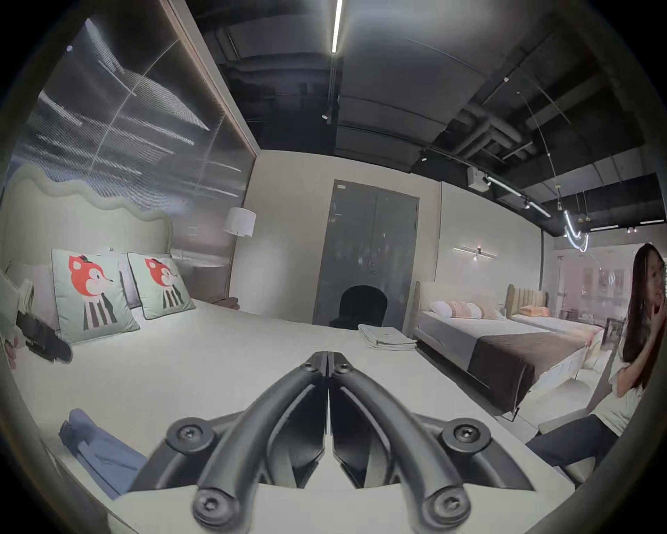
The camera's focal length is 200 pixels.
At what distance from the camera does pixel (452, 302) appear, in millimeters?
About 2525 millimeters

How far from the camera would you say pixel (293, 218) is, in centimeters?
About 289.1 centimeters

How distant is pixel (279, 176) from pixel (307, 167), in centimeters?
About 48.2 centimeters

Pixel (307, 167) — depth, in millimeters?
About 2916 millimeters

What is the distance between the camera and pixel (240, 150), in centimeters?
About 232.7 centimeters

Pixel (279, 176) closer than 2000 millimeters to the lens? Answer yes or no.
No

